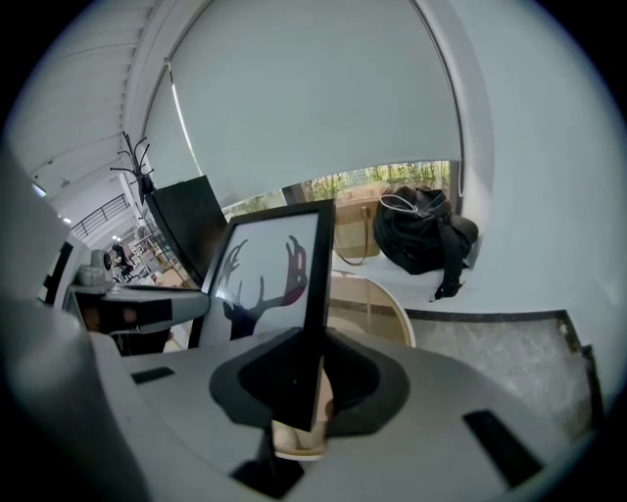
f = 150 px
Query: Need to know if pixel column 420, row 340 is further from the camera than pixel column 213, row 164.
A. No
B. Yes
Result: A
Query: What's the additional depth of pixel column 436, row 272 compared with pixel column 259, row 216?
A. 69.7 centimeters
B. 32.3 centimeters
Result: B
Query: depth from camera for pixel column 245, row 187
A. 29.2 centimeters
B. 51.2 centimeters
C. 89.9 centimeters
Result: C
Query: please estimate depth for pixel column 381, row 272
A. 61.8 centimeters
B. 40.3 centimeters
Result: A
